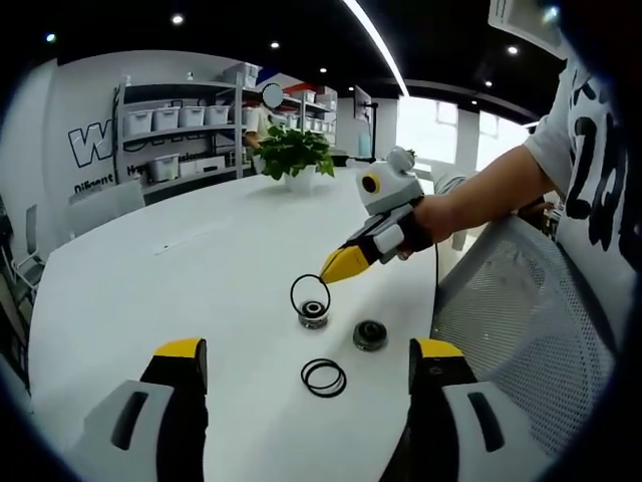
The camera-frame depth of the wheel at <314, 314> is 0.269 m.
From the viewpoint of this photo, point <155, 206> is 0.804 m away.
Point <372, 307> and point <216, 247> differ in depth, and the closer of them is point <372, 307>.
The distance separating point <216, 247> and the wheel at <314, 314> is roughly 0.317 m.
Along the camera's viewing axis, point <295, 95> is 3.232 m out.
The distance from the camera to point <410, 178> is 0.240 m.
